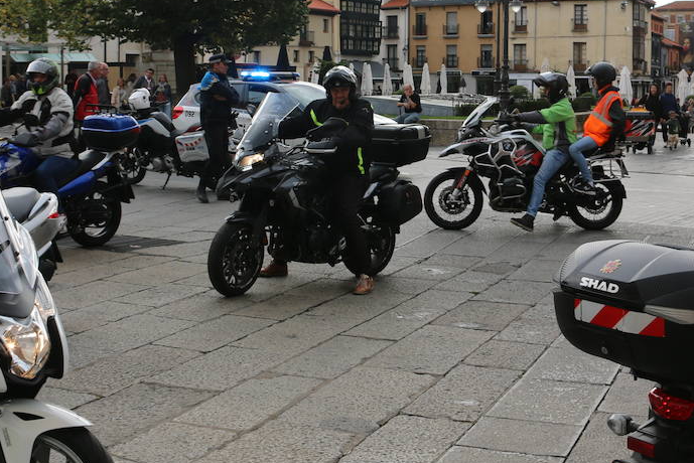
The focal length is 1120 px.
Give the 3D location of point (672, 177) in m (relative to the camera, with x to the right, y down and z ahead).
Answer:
(5.39, -0.90, 18.46)

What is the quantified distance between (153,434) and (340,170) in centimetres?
344

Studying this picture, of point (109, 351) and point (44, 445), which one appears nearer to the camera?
point (44, 445)

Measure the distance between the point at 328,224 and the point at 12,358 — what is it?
5004 mm

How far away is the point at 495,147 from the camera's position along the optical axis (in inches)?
442

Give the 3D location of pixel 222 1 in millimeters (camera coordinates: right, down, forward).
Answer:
(-3868, -7125, 34163)

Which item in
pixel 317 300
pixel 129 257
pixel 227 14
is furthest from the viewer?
pixel 227 14

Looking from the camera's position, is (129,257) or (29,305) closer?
(29,305)

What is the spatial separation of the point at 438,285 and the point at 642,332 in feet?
19.2

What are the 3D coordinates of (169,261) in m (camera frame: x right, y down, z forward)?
(-1.46, 0.24, 9.19)

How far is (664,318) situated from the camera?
2.41 metres

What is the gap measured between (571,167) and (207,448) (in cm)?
724

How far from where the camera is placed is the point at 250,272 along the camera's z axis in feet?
25.5

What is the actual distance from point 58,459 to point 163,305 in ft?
14.2

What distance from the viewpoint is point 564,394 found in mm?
5381

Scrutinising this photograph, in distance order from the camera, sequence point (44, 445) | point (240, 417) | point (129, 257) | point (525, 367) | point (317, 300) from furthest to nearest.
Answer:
point (129, 257) > point (317, 300) > point (525, 367) > point (240, 417) > point (44, 445)

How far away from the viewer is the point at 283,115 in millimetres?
9092

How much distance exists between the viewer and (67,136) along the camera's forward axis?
9656mm

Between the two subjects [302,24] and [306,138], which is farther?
[302,24]

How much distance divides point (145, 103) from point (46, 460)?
43.6 feet

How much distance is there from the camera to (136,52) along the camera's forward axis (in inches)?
2676

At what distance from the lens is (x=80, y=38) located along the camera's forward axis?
36435mm

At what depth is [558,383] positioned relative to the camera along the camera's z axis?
5.57 metres
